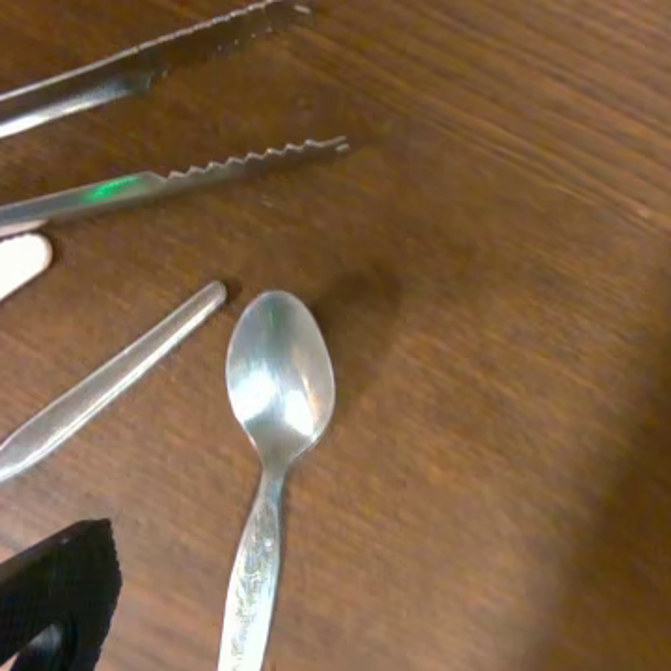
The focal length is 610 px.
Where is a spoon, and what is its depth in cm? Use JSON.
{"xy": [280, 364], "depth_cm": 13.8}
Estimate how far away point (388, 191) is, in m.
0.17
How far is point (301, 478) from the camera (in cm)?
15.9
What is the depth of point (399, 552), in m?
0.16
